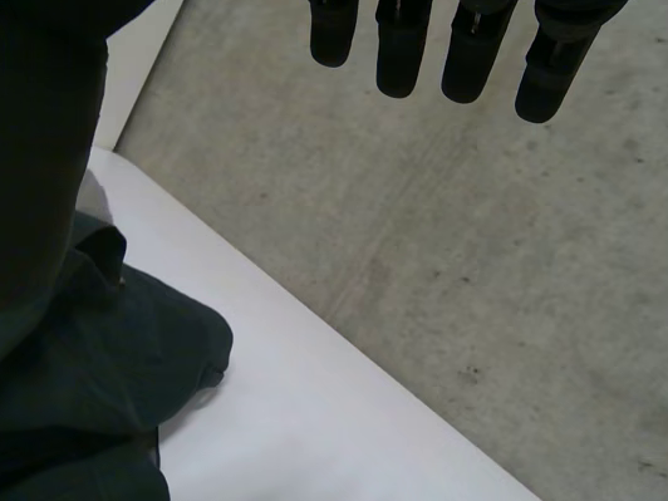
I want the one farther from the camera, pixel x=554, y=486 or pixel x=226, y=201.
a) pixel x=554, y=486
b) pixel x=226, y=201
b
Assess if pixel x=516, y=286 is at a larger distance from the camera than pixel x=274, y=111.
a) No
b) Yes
a
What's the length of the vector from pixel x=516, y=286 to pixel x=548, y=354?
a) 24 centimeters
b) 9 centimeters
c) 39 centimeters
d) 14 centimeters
b
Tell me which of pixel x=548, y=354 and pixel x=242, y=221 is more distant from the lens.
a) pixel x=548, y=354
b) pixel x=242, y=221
b
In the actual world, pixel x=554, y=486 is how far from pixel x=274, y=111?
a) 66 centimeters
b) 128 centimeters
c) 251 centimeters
a
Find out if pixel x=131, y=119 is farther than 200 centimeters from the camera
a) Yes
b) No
b
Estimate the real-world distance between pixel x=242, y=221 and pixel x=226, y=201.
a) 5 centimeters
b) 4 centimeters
a
